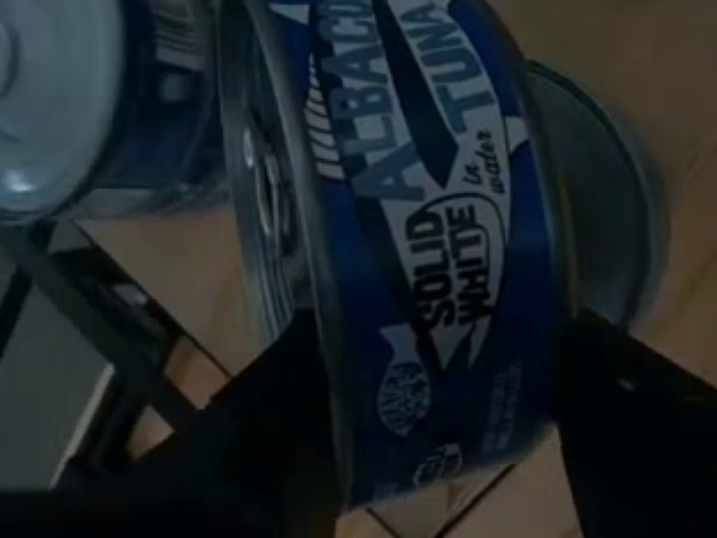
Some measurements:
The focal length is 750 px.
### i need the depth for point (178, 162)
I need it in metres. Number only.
0.199

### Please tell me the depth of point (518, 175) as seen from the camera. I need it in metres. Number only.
0.090

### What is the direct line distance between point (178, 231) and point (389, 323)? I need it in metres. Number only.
0.181

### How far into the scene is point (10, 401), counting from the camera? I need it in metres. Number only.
1.865

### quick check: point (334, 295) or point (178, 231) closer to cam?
point (334, 295)

